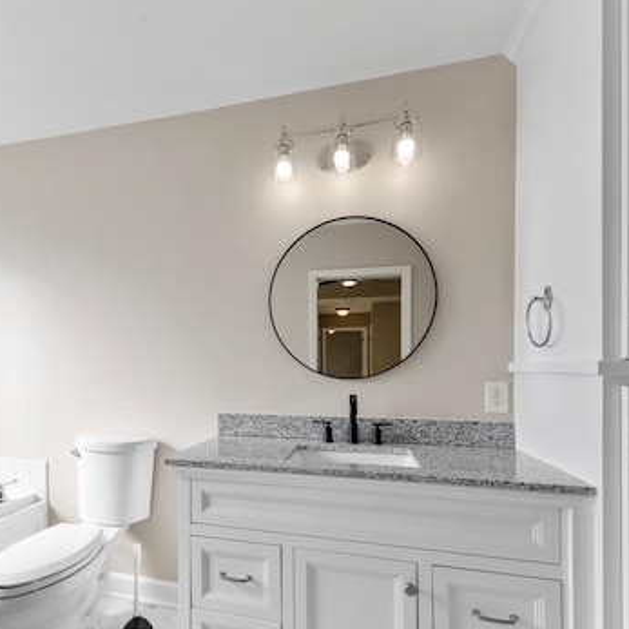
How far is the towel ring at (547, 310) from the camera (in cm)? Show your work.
Endpoints: (545, 286), (543, 348)
Real size ~ 20.2 cm
Size in pixels = sqrt((545 - 543)**2 + (348 - 286)**2) = 62 px
Focal length ~ 470 px
Distance from the camera = focal length * real size / size in pixels = 470 * 20.2 / 62 = 153.1 cm
